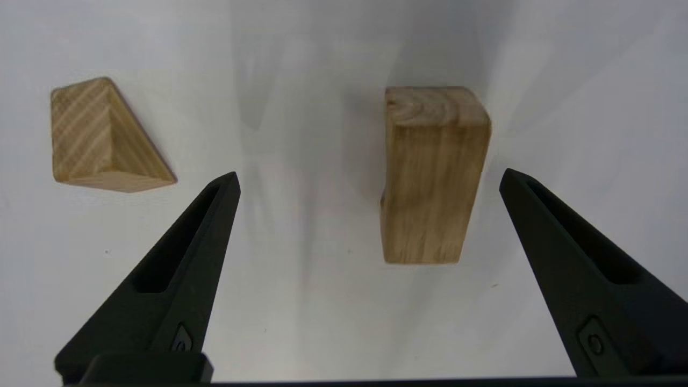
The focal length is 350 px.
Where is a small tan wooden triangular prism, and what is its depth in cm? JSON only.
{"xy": [104, 137], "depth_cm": 12.1}
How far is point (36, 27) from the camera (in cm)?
11.5
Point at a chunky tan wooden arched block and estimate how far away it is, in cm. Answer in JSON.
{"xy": [433, 171], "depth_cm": 10.8}
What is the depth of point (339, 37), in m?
0.114
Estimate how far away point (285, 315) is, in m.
0.216
